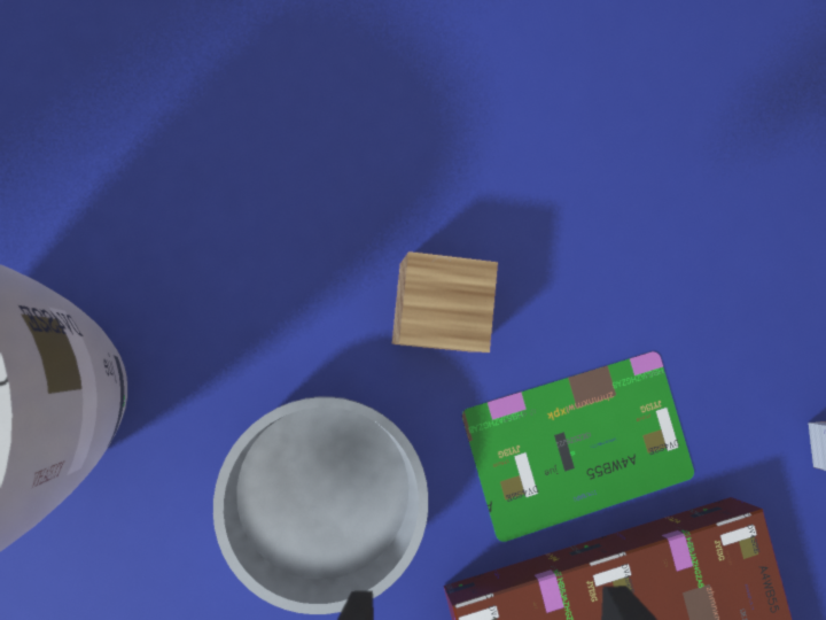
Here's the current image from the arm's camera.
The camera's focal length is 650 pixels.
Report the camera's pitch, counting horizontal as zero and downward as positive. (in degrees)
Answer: 83
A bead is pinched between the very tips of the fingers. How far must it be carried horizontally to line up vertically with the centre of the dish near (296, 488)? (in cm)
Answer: 3.1
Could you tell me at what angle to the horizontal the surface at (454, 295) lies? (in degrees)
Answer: 0
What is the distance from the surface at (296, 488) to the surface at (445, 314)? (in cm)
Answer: 8.6
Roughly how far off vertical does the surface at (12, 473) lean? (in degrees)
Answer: 0
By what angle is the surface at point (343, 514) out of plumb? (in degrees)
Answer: 90
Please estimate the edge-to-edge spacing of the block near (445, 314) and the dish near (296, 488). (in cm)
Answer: 2.5
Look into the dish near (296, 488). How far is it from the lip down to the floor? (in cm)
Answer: 2.0
